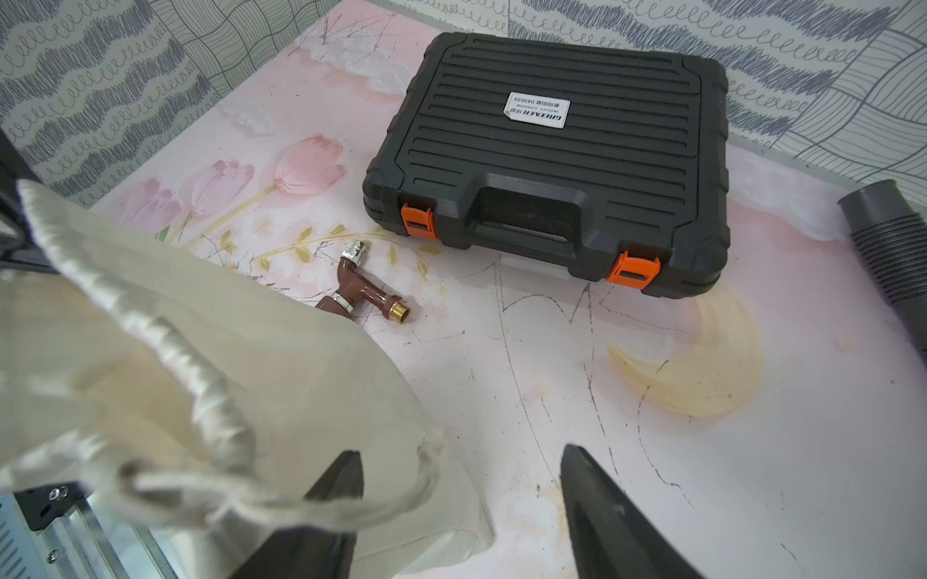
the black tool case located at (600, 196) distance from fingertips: 29cm.
